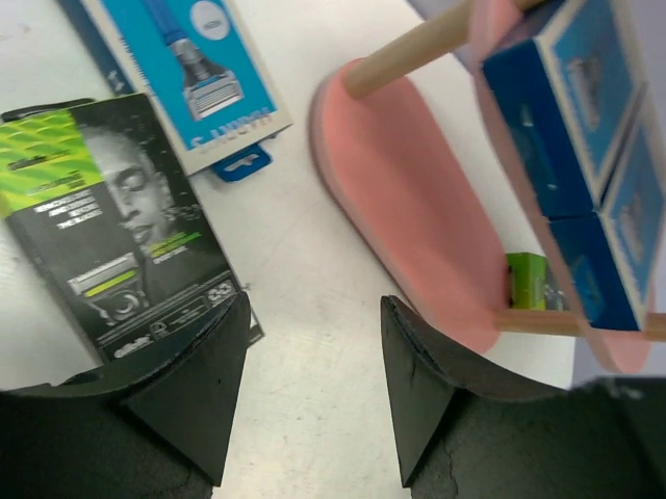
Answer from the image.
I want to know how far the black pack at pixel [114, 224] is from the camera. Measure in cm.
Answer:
Approx. 24 cm
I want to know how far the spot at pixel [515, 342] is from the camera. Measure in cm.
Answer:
Approx. 63 cm
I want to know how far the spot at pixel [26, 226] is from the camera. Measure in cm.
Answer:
Approx. 21 cm
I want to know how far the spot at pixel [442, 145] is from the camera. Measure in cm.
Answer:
Approx. 49 cm
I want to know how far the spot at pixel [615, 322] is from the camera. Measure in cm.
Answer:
Approx. 30 cm
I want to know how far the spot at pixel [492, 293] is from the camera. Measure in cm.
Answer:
Approx. 54 cm
